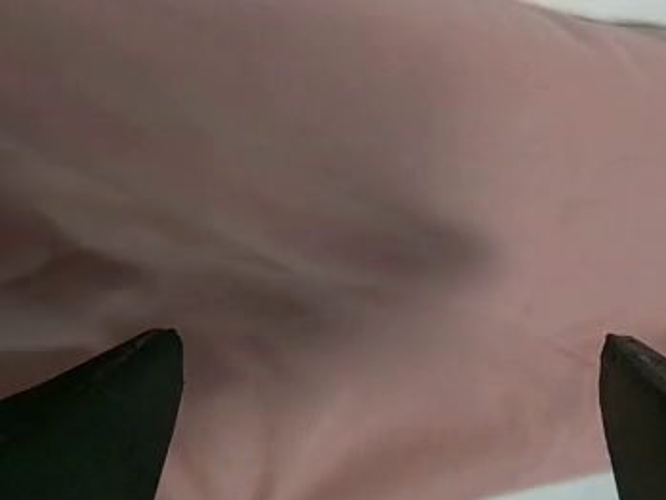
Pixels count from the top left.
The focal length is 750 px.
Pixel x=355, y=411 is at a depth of 22.1 cm.
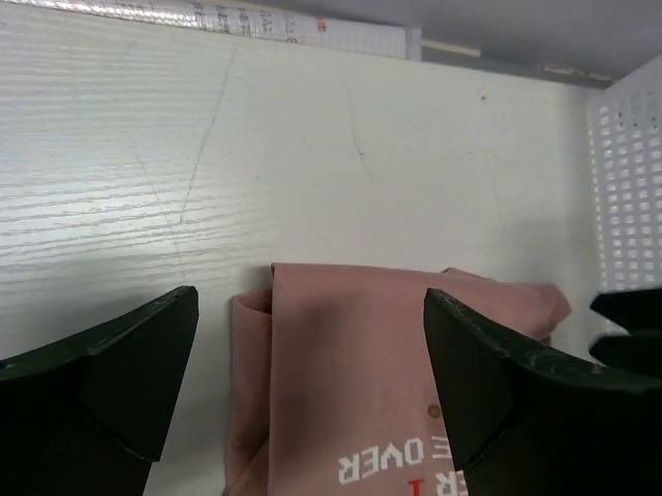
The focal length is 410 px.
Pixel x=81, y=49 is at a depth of 18.2 cm.
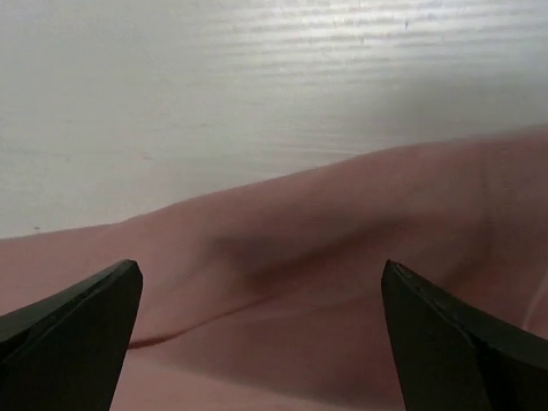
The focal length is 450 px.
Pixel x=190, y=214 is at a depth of 21.1 cm.
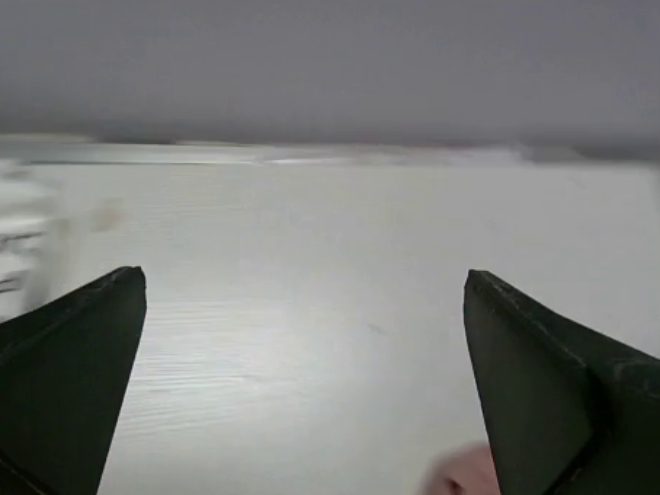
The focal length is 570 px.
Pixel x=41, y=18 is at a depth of 37.4 cm.
